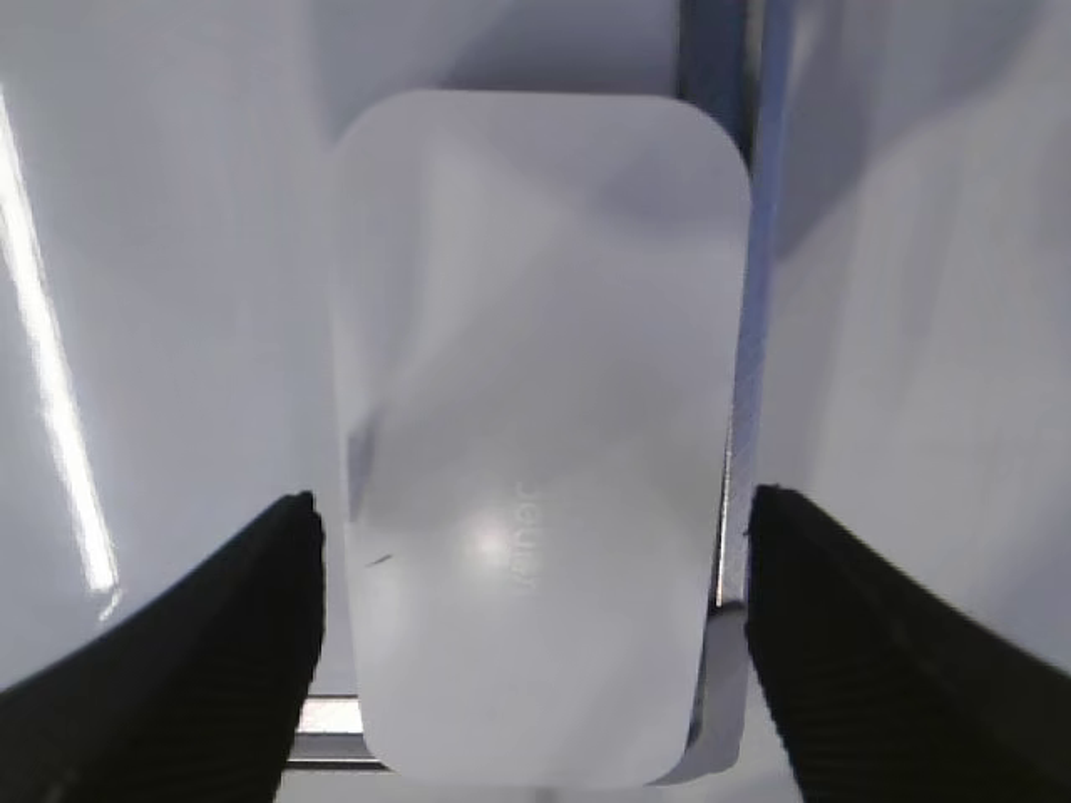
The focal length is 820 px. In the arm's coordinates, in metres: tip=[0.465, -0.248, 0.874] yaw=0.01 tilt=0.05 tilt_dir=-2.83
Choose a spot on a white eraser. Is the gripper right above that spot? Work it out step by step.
White eraser: at (536, 420)
Going straight down, the gripper lands at: (533, 494)
Gap right in the picture ≈ 0.000 m
Gap up in the picture ≈ 0.013 m
Picture right, in the arm's axes = (cos(yaw), sin(yaw)) = (cos(0.01), sin(0.01)) = (1.000, 0.010)
Picture up, in the arm's axes = (-sin(yaw), cos(yaw)) = (-0.010, 1.000)
Move = gap right * picture right + gap up * picture up = 0.000 * (1.000, 0.010) + 0.013 * (-0.010, 1.000) = (0.000, 0.013) m
Target = tip + move = (0.465, -0.248) + (0.000, 0.013) = (0.465, -0.235) m
Distance to move = sqrt(0.000^2 + 0.013^2) = 0.013 m
Lined up (within 0.02 m)? 0.013 < 0.02, so yes
